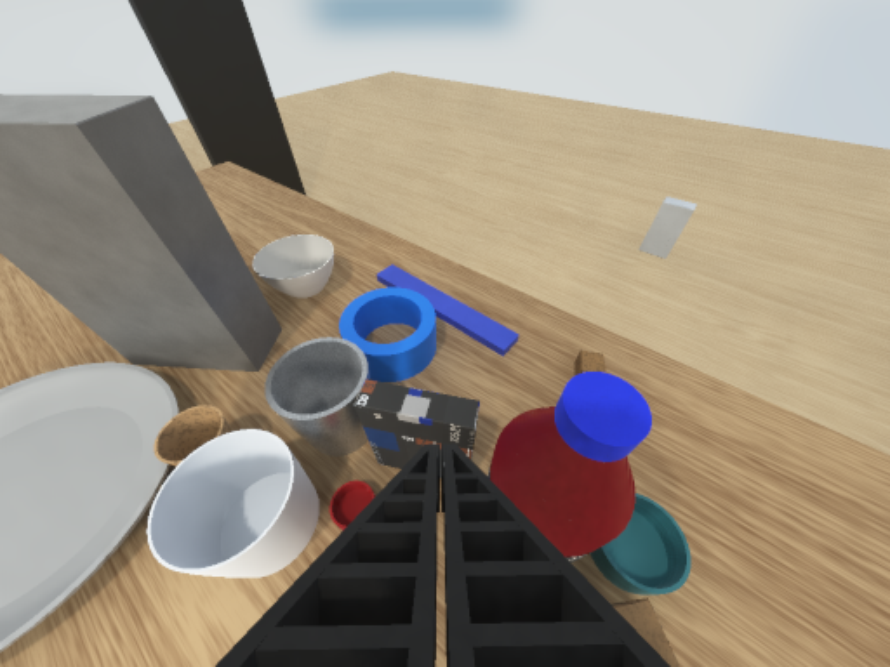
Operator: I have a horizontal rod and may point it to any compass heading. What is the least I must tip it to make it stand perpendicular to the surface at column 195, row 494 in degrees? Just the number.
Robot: 3
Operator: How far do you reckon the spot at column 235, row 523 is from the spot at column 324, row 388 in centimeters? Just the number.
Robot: 13
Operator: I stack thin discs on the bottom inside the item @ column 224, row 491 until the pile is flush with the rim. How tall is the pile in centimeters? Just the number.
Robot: 7
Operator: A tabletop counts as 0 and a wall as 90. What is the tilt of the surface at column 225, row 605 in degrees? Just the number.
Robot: 0
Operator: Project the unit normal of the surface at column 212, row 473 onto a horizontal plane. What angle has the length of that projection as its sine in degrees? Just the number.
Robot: 87
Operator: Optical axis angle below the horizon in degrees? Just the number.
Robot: 48
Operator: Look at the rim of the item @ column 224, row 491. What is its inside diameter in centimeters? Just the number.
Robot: 8
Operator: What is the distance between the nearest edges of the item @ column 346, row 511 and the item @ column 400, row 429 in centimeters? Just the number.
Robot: 2
